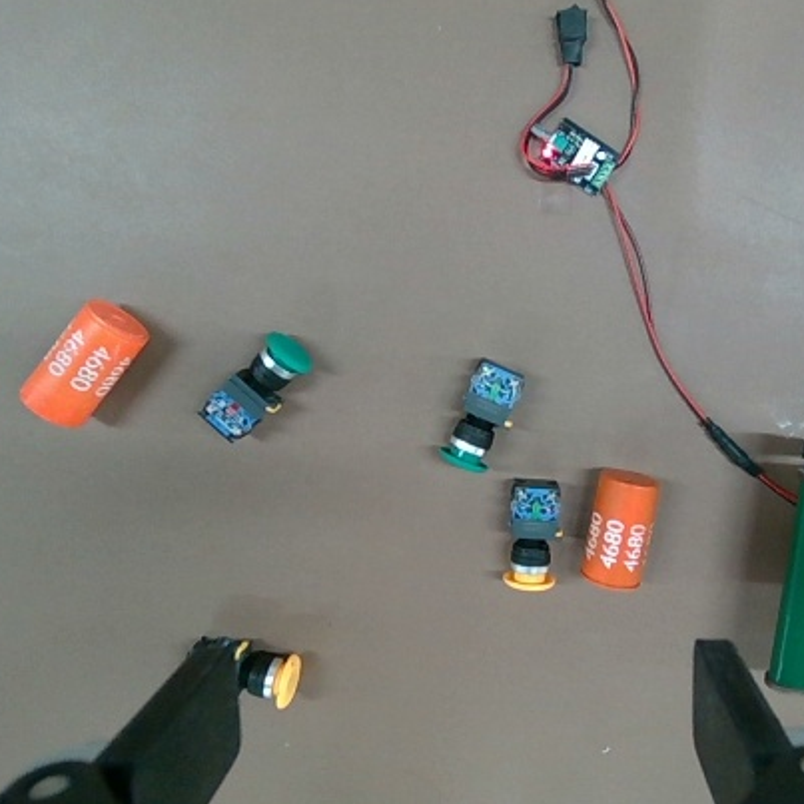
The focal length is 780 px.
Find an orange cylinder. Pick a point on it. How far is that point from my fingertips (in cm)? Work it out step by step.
Where the fingertips would meet: at (470, 660), depth ~ 16.4 cm
Orange cylinder: at (102, 338), depth ~ 51.6 cm
Ahead = object depth - fingertip depth = 51.6 - 16.4 = 35.2 cm
Right of the fingertips ~ -26.9 cm
Down from the fingertips ~ -8.2 cm
Total distance = sqrt(ahead**2 + right**2 + down**2) = sqrt(35.2**2 + (-26.9)**2 + (-8.2)**2) = 45.1 cm
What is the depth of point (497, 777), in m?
0.62
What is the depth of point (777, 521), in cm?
60.0
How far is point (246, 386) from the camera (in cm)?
54.0
